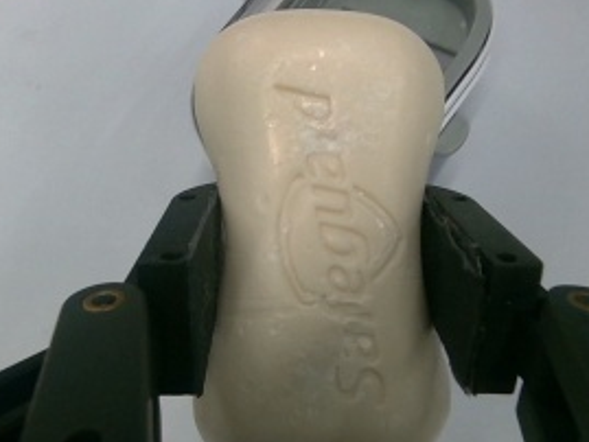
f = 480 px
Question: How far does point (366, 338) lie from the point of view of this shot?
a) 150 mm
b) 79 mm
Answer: b

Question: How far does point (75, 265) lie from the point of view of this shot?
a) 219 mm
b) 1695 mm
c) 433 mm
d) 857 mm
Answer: a

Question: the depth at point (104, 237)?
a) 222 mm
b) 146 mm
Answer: a

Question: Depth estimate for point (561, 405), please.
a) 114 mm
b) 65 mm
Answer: b

